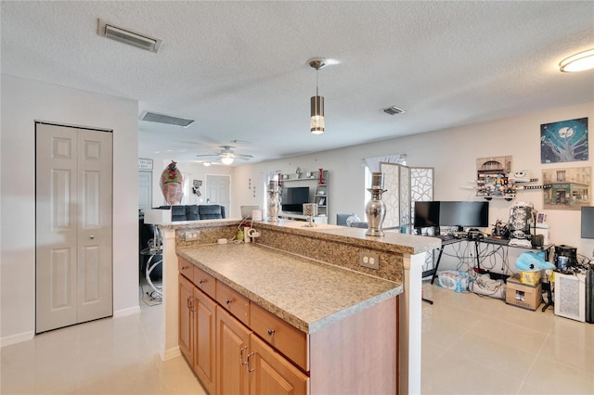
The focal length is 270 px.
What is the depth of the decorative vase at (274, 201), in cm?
252.0
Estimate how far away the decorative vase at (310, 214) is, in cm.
214.8
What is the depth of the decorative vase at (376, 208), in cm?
165.2
